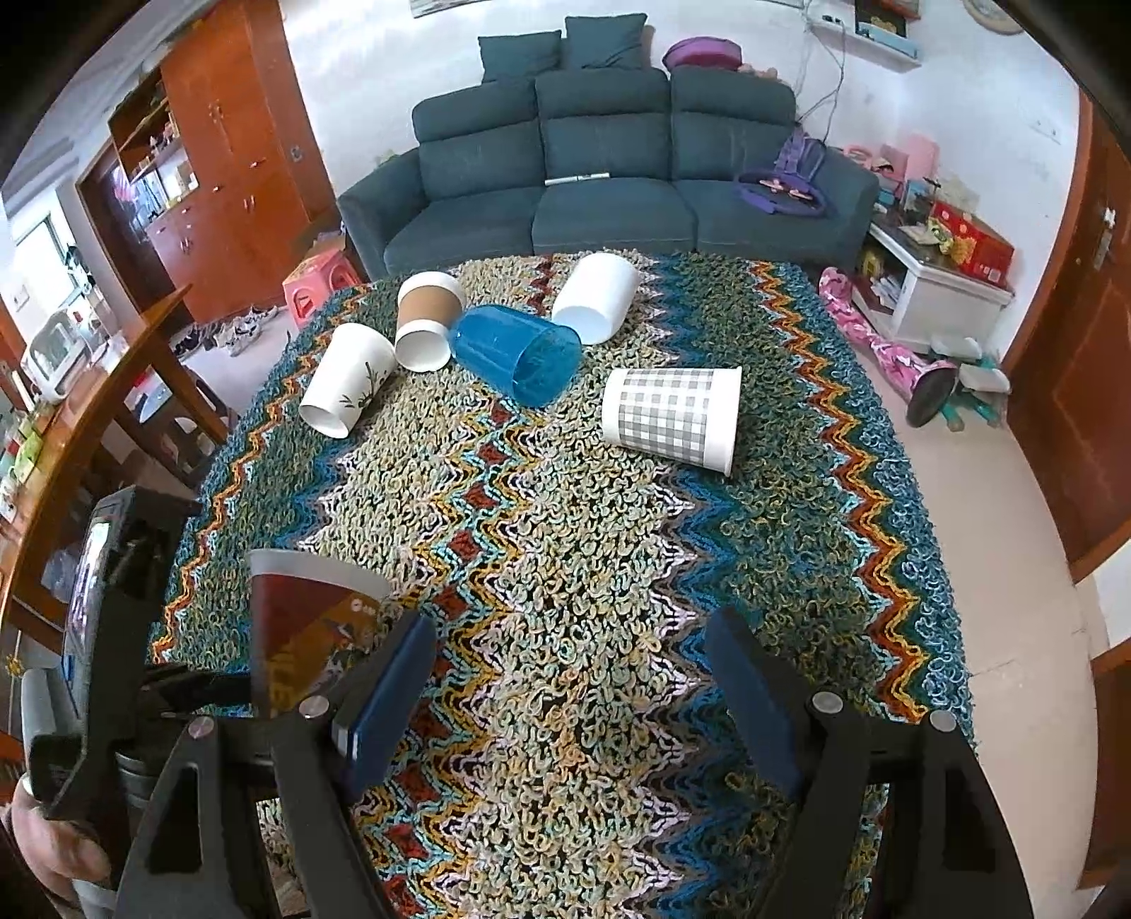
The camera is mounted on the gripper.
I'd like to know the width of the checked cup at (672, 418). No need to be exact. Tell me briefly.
roughly 6 centimeters

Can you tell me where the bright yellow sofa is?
The sofa is not yellow but dark grey-blue, and it stands against the far wall.

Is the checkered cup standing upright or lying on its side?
The checkered cup is lying on its side.

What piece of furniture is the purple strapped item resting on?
The sofa

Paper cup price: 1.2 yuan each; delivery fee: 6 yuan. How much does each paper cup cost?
1.2 yuan

